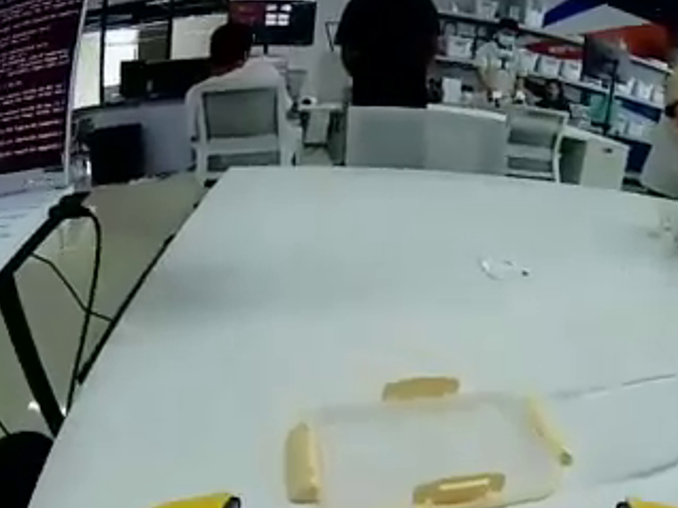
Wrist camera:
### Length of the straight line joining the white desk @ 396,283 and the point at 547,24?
589 centimetres

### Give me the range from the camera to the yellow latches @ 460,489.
23 centimetres

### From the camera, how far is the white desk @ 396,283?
54 centimetres

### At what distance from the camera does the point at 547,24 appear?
488 centimetres

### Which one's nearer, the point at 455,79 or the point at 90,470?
The point at 90,470

